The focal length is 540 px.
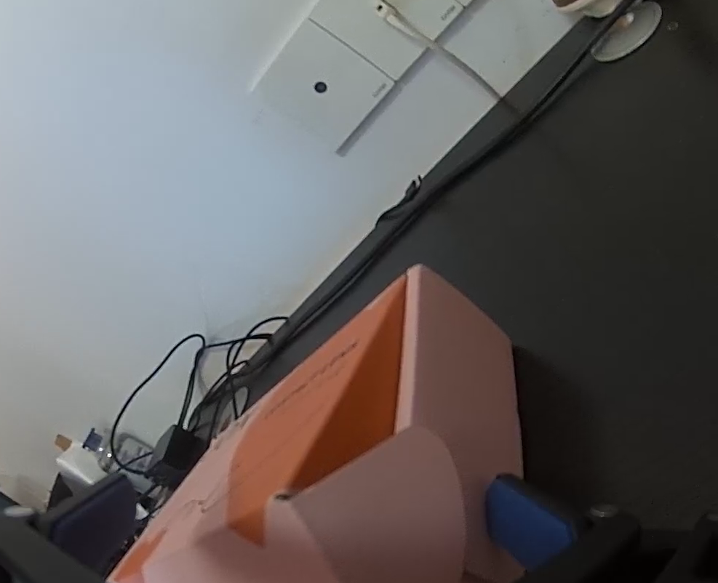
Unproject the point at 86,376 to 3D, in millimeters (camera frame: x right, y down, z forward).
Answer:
(-374, 111, 669)

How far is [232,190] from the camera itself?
0.485 m

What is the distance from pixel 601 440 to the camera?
0.154 meters

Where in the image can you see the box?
(377, 459)

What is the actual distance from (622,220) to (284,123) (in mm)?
313

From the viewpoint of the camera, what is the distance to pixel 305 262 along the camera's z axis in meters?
0.523

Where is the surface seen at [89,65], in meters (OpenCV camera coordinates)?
(-0.239, -0.214, 0.418)

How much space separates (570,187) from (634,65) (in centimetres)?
9.0

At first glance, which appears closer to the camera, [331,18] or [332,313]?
[331,18]

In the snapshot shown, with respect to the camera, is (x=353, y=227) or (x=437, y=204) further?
(x=353, y=227)

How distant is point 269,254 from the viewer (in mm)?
524

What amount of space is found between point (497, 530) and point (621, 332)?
91 mm

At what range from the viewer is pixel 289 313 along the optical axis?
56.3cm

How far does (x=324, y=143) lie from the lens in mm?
448

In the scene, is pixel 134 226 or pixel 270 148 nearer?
pixel 270 148

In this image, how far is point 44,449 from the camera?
80.4 cm

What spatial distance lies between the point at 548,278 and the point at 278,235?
327mm

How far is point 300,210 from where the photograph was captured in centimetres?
49.1
